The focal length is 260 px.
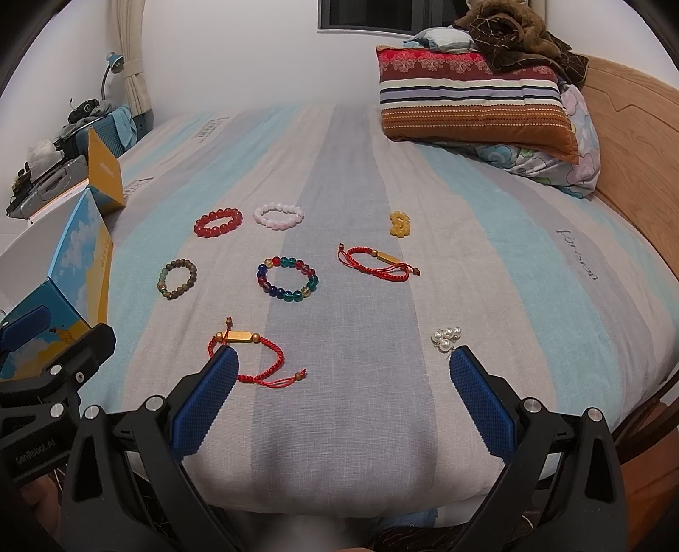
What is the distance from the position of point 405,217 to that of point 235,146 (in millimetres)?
632

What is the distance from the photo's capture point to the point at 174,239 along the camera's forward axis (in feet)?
1.094

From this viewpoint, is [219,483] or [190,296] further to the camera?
[190,296]

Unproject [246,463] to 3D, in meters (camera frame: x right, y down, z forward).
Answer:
(-0.075, 0.140, 0.148)

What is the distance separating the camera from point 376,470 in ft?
0.500

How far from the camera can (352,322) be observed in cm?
24.9

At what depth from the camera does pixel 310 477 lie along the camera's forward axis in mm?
147

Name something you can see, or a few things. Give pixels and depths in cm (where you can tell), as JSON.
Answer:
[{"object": "pearl earrings", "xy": [445, 339], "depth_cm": 23.5}, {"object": "many-colored glass bead bracelet", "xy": [287, 277]}, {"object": "red bead bracelet", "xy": [218, 221]}, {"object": "brown bead bracelet", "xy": [177, 279]}, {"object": "pale pink bead bracelet", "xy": [278, 216]}, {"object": "striped bed", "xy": [339, 404], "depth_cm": 19.1}]

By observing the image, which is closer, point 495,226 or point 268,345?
point 268,345

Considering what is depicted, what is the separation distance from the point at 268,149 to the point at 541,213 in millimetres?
716

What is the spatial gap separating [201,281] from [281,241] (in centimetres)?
11.5

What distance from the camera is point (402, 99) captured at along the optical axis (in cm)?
69.4

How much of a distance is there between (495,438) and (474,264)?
0.283 m

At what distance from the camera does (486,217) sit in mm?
402

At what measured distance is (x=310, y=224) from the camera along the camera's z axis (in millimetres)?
361

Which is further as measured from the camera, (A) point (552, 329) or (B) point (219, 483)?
(A) point (552, 329)

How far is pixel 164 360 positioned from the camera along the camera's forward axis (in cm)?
20.0

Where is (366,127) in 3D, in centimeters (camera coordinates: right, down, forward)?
(7.1, -53.8, 83.3)
